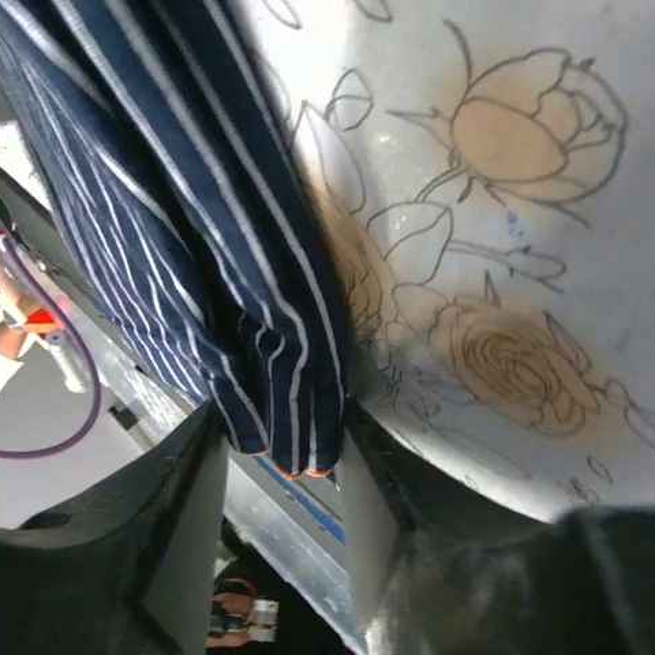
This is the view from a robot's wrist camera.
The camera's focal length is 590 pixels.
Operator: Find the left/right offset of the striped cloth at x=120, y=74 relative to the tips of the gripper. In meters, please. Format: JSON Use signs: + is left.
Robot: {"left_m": 0.022}
